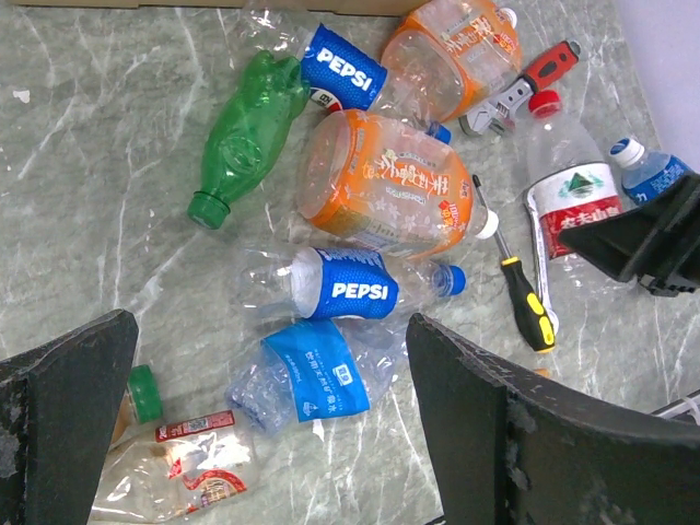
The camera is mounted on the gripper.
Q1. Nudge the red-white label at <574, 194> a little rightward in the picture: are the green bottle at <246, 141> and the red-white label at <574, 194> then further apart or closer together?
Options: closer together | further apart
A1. further apart

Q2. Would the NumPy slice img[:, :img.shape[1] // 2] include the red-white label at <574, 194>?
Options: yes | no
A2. no

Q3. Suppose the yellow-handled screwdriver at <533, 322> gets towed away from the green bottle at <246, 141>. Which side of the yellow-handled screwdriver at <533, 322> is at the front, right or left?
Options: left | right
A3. right

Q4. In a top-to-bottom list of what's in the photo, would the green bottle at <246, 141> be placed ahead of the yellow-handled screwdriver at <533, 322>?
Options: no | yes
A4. yes

